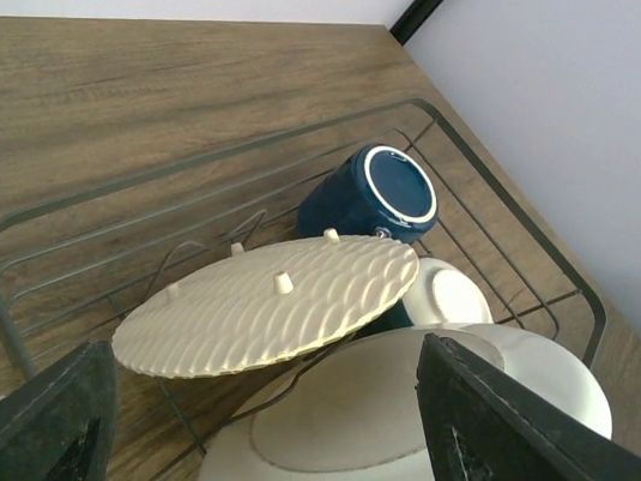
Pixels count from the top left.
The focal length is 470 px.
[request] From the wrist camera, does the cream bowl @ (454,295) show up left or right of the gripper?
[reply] Right.
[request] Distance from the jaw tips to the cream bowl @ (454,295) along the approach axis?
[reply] 21.9 cm.
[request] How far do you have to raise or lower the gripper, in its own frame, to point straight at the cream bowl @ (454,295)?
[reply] Down 14.6 cm.
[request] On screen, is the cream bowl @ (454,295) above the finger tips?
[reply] Yes.
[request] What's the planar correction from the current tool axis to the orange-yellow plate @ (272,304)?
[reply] Right 0.3 cm and down 6.2 cm.
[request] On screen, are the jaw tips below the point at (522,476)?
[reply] No.
